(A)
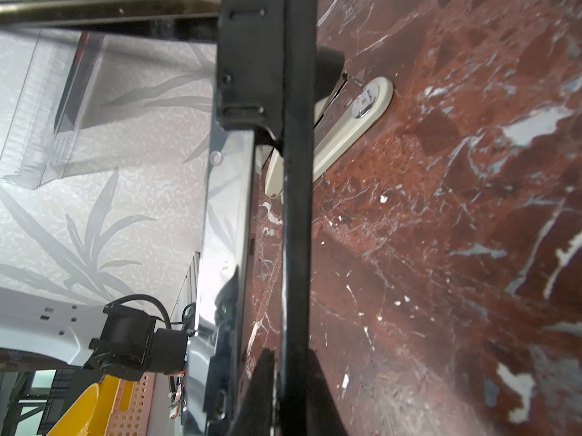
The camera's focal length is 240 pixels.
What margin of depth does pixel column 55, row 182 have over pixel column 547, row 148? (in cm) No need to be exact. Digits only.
44
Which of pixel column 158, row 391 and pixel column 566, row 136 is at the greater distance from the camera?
pixel column 158, row 391
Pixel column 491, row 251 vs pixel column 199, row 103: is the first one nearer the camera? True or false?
true
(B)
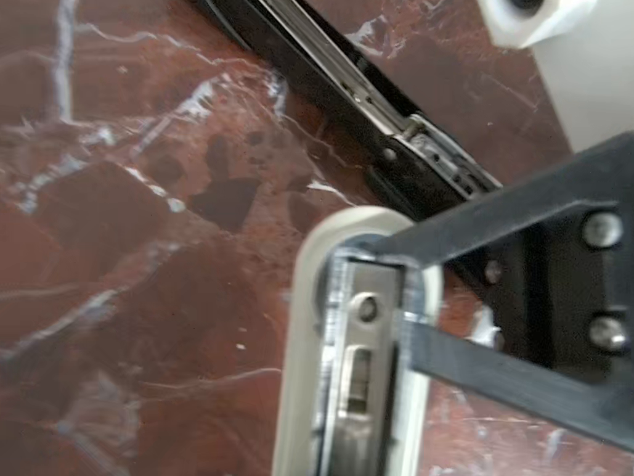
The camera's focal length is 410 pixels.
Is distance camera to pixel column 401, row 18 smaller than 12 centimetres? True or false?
false
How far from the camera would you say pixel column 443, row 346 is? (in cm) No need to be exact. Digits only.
9
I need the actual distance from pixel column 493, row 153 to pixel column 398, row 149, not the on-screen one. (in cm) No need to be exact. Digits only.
7
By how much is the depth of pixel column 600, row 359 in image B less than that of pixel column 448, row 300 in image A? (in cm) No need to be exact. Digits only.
3
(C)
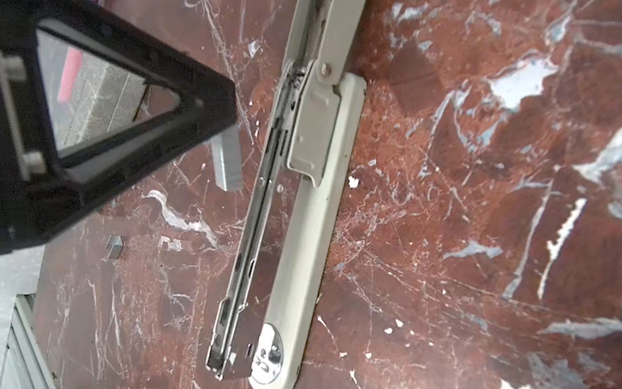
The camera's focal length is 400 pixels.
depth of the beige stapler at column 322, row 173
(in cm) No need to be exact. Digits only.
19
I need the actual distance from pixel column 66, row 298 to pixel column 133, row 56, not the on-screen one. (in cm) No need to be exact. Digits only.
42
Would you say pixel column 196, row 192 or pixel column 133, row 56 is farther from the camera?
pixel column 196, row 192
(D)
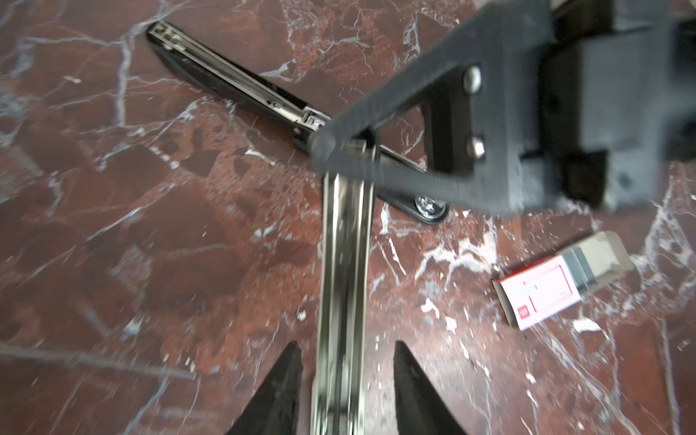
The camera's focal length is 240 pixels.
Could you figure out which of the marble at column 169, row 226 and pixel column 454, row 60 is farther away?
marble at column 169, row 226
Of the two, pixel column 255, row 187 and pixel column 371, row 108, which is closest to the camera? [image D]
pixel column 371, row 108
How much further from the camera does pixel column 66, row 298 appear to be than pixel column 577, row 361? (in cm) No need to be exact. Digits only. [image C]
36
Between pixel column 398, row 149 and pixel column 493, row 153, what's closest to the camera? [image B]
pixel column 398, row 149
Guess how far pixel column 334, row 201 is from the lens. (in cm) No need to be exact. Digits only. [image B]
19
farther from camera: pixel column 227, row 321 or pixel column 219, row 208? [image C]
pixel column 219, row 208
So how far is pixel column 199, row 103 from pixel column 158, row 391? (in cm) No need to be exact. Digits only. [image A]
65
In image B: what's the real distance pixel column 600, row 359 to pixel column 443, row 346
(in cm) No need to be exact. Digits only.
3
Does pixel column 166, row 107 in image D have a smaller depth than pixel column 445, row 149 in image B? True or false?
false
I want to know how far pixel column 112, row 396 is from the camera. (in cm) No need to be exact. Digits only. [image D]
17
